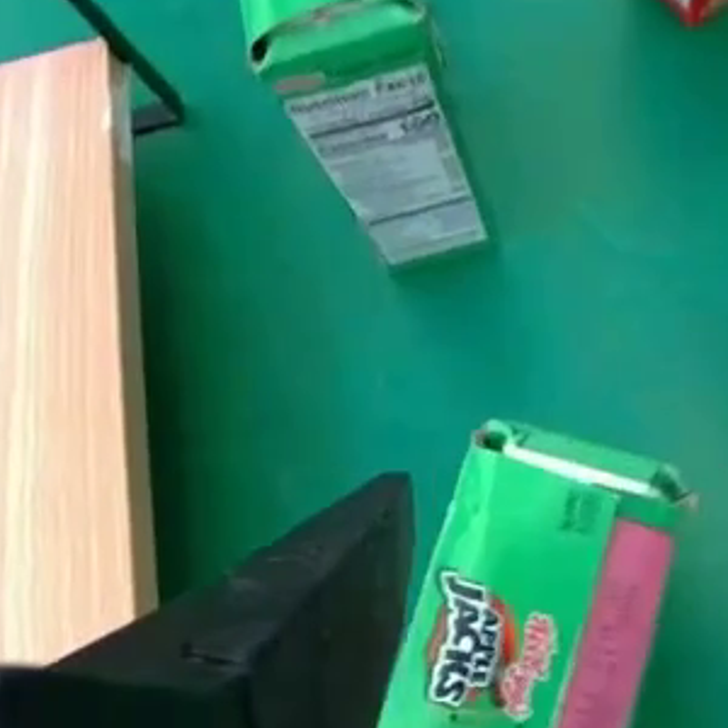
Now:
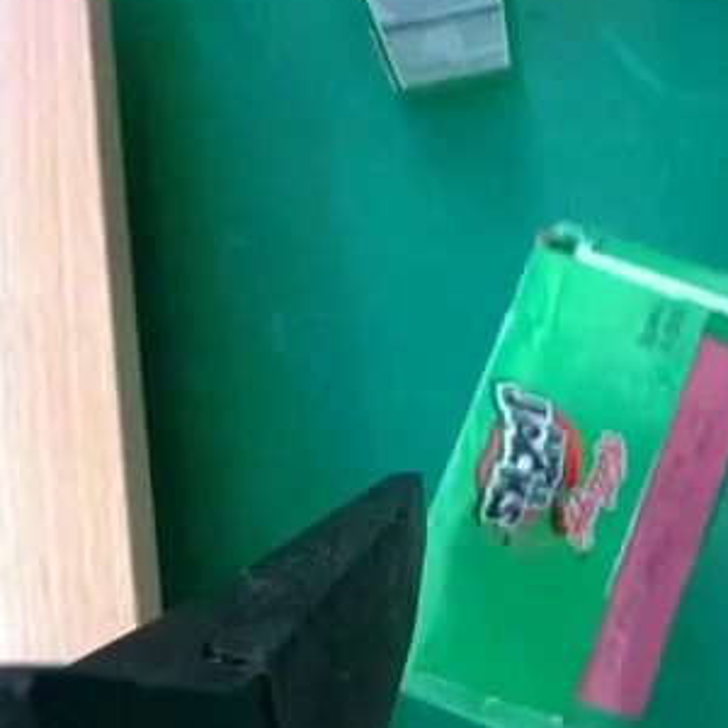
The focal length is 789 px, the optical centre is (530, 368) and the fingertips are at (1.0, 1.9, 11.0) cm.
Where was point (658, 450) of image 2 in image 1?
[582, 625]
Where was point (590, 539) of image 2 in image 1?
[526, 710]
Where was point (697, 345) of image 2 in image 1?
[612, 526]
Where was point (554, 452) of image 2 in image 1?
[491, 633]
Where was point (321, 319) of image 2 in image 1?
[322, 476]
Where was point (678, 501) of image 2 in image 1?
[606, 670]
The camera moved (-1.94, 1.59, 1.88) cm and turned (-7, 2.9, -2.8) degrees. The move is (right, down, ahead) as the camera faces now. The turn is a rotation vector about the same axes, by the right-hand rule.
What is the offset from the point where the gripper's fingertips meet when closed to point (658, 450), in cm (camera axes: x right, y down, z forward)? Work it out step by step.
In image 1: (582, 625)
Lens distortion: small
Corrected for the turn = (582, 625) rotated by (7, -2.9, 2.8) degrees = (531, 523)
Shift in x = 531 - 658 = -127 px
Pixels from centre = 531 - 530 = 1 px
Depth = (focal length · move right - pixels from centre · move ahead) / shift = (789 · (-1.94) - 1 · 1.88) / (-127) = (-1530.66 - 1.88) / (-127) = -1532.54 / (-127) = 12.1 cm
Right of the camera = (x - centre x) · depth / focal length = (658 - 530) · 12.1 / 789 = 2.0 cm
Down from the camera = (y - centre y) · depth / focal length = (450 - 368) · 12.1 / 789 = 1.3 cm
Offset = (right, down, depth) - fingertips = (2.0, 1.3, 12.1) - (1.0, 1.9, 11.0) = (1.0, -0.6, 1.1) cm
Between the fingers? maybe
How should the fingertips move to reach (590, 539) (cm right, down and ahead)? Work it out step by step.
In image 1: (526, 710)
Lens distortion: small
Corrected for the turn = (526, 710) rotated by (7, -2.9, 2.8) degrees = (473, 600)
Shift in x = 473 - 590 = -117 px
Pixels from centre = 473 - 530 = -57 px
Depth = (focal length · move right - pixels from centre · move ahead) / shift = (789 · (-1.94) - (-57) · 1.88) / (-117) = (-1530.66 - (-107.16)) / (-117) = -1423.5 / (-117) = 12.2 cm
Right of the camera = (x - centre x) · depth / focal length = (590 - 530) · 12.2 / 789 = 0.9 cm
Down from the camera = (y - centre y) · depth / focal length = (539 - 368) · 12.2 / 789 = 2.6 cm
Offset = (right, down, depth) - fingertips = (0.9, 2.6, 12.2) - (1.0, 1.9, 11.0) = (-0.1, 0.7, 1.2) cm
Between the fingers? maybe
